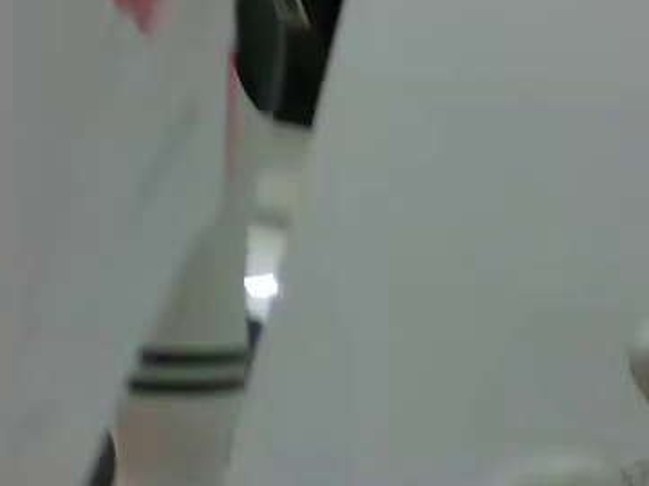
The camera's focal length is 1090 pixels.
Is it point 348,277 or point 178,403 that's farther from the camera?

point 348,277

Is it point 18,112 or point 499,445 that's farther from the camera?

point 499,445

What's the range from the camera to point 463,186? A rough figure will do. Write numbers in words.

eighty-eight centimetres

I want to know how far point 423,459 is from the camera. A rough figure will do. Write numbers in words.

eighty-three centimetres

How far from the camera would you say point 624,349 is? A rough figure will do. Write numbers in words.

eighty-two centimetres

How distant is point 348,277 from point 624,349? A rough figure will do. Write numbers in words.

twenty-three centimetres

